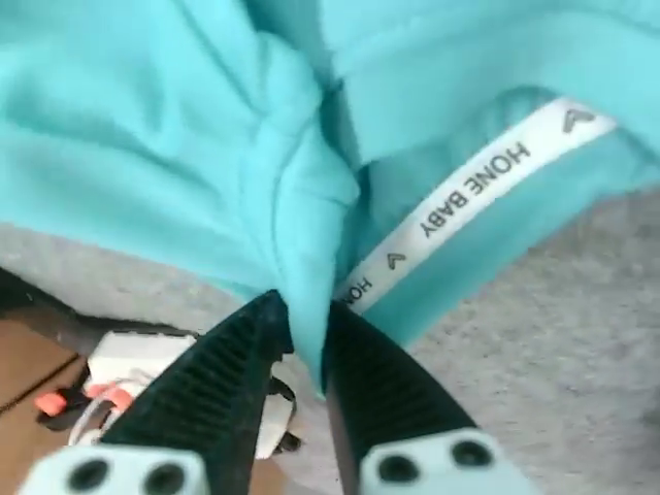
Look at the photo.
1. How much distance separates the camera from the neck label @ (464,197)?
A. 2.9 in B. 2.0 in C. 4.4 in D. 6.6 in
C. 4.4 in
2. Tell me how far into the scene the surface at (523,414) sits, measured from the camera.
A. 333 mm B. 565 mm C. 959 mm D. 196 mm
D. 196 mm
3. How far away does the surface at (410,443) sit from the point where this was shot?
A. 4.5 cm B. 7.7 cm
B. 7.7 cm
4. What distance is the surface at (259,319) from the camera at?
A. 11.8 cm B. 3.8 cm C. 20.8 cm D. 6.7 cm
A. 11.8 cm
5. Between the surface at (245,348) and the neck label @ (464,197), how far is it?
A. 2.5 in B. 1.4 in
A. 2.5 in
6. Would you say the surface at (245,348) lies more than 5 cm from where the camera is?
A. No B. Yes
B. Yes
